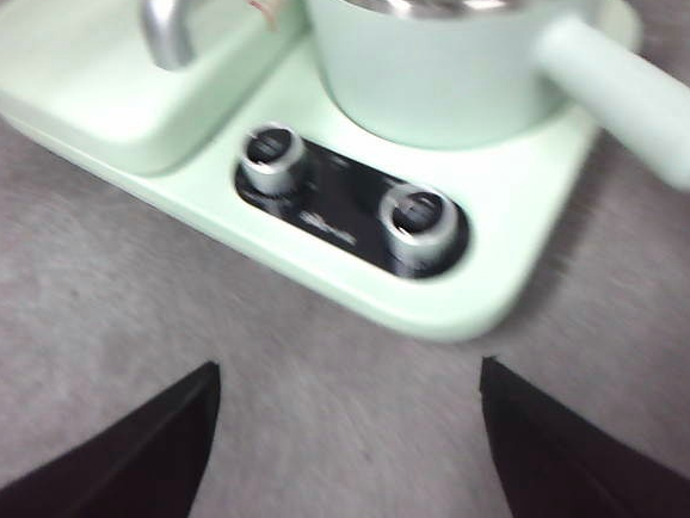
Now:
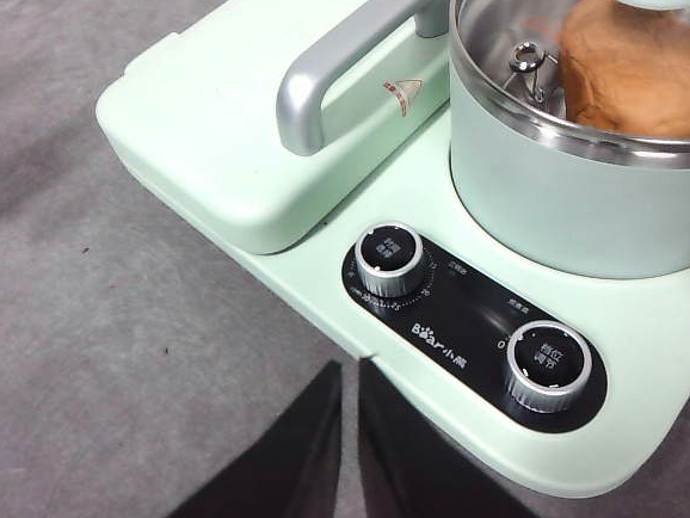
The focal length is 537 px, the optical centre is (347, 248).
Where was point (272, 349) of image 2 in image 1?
[182, 274]
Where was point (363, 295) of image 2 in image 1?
[256, 197]
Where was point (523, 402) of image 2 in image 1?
[407, 262]
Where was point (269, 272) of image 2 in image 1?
[161, 192]
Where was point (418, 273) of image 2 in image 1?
[303, 169]
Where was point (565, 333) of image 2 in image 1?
[431, 193]
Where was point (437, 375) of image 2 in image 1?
[332, 255]
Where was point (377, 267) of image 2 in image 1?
[261, 165]
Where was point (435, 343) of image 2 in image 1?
[325, 227]
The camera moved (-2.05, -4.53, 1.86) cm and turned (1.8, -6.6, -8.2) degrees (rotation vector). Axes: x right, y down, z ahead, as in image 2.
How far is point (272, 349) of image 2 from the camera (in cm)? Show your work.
Match in image 1: (182, 274)
Lens distortion: small
Without the rotation = (182, 274) rotated by (-1.8, 6.6, 8.2) degrees = (244, 271)
Parallax in y = 271 - 349 = -78 px
Pixels from centre = 271 - 248 = 23 px
Depth = (focal length * move down - pixels from centre * move ahead) / parallax = (537 * (-4.53) - 23 * 1.86) / (-78) = (-2432.61 - 42.78) / (-78) = -2475.39 / (-78) = 31.7 cm
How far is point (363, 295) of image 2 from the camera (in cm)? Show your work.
Match in image 1: (256, 197)
Lens distortion: small
Without the rotation = (256, 197) rotated by (-1.8, 6.6, 8.2) degrees = (325, 207)
Parallax in y = 207 - 295 = -88 px
Pixels from centre = 207 - 248 = -41 px
Depth = (focal length * move down - pixels from centre * move ahead) / parallax = (537 * (-4.53) - (-41) * 1.86) / (-88) = (-2432.61 - (-76.26)) / (-88) = -2356.35 / (-88) = 26.8 cm
